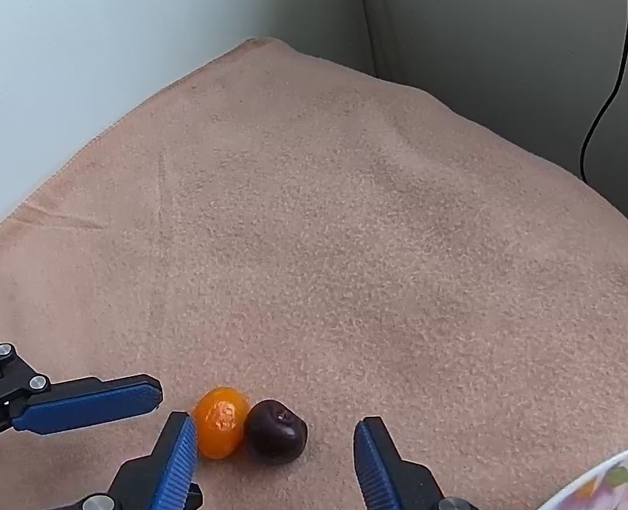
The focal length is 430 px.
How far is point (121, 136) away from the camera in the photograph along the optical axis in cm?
29.2

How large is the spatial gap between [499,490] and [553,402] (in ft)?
0.130

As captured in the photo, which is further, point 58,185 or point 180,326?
point 58,185

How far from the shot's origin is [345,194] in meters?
0.215

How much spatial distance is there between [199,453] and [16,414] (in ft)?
0.248

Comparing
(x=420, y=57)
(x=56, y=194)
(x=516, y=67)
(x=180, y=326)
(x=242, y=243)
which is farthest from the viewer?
(x=420, y=57)

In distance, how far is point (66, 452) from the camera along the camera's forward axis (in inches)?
6.31

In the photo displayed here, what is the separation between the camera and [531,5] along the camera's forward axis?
25.4cm

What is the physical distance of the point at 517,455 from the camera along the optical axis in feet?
0.426

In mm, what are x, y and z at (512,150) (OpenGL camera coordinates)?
(110, 61, -214)

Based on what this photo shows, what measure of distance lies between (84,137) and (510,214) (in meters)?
0.293

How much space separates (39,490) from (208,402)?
0.108m

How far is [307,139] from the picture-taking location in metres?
0.246

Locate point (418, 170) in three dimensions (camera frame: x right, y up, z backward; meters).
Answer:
(0.054, 0.045, -0.213)

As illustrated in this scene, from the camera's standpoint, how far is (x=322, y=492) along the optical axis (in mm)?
137

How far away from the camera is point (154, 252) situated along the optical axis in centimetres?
22.1

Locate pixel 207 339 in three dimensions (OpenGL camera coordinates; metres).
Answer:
(-0.048, -0.038, -0.184)

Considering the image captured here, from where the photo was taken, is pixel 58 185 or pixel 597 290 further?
pixel 58 185

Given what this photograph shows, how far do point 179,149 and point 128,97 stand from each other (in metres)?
0.081

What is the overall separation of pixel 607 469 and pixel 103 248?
0.873ft

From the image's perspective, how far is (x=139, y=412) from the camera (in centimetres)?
14.4

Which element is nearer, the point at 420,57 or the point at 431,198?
the point at 431,198

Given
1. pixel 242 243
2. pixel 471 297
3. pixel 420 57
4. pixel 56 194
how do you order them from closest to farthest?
pixel 471 297, pixel 242 243, pixel 56 194, pixel 420 57
